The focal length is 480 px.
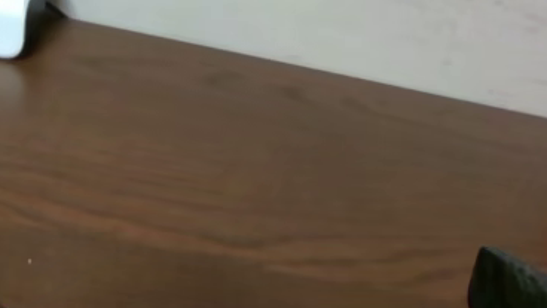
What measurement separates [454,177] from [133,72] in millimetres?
342

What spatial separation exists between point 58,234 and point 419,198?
30.3 centimetres

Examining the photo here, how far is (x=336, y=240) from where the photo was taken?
371 millimetres

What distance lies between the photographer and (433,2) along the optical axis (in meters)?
0.588

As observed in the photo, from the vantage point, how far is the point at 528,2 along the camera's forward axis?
0.595m

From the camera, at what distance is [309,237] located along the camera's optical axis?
1.200 ft

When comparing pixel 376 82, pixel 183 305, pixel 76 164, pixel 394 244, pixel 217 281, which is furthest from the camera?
pixel 376 82

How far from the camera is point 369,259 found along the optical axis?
1.196 feet

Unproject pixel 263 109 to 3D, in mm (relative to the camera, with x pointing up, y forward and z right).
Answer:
(47, 507, -11)

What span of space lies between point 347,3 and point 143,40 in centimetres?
25.2

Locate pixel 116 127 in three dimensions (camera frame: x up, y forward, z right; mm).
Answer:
(23, 413, -139)

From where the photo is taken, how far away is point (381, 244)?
0.381 metres

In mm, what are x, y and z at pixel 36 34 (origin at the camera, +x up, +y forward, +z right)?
(134, 513, -269)

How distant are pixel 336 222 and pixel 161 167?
0.474 feet

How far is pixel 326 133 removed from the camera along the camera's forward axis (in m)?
0.499

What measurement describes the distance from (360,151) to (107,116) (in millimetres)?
245

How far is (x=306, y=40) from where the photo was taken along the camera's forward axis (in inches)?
23.87

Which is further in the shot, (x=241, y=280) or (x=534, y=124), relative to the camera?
(x=534, y=124)

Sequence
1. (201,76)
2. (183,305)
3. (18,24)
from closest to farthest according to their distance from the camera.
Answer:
(183,305)
(18,24)
(201,76)

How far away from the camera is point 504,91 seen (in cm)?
66.3

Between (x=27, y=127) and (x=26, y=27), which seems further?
(x=26, y=27)

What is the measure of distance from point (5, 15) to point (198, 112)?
0.683 feet

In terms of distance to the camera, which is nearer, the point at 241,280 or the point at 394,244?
the point at 241,280
